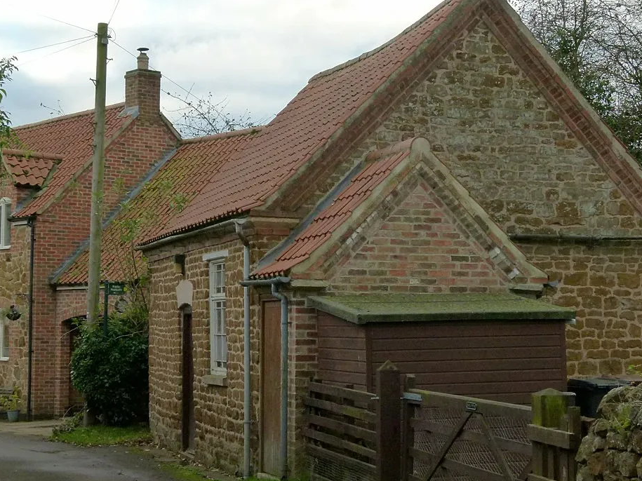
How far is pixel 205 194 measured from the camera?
744 inches

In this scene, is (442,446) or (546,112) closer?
(442,446)

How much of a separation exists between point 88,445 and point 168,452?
2.30 meters

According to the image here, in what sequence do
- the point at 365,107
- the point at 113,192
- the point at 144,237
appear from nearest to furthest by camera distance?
the point at 365,107, the point at 144,237, the point at 113,192

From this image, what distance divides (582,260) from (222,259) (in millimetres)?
5903

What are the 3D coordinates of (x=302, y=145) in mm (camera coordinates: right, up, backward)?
(-298, 1507, -16039)

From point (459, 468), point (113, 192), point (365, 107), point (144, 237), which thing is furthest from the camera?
point (113, 192)

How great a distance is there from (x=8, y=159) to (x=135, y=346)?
945cm

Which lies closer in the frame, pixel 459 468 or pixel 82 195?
pixel 459 468

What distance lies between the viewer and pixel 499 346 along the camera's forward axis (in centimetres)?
1227

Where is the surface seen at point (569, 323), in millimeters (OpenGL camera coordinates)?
(3645, -1220, -14662)

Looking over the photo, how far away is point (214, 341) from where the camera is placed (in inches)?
651

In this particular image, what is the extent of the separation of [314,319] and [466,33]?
590 centimetres

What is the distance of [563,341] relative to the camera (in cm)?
1261

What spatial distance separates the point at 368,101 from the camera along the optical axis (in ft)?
50.2

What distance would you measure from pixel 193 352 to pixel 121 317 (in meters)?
6.36

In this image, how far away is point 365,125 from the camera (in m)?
15.3

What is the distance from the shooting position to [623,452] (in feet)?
22.6

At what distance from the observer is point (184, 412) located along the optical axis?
1835cm

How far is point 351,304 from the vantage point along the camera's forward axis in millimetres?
12383

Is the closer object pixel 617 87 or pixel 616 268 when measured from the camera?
pixel 616 268

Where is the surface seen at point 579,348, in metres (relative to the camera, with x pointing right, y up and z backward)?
(4.21, -1.76, -16.22)

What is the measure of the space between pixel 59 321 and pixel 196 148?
5.90m
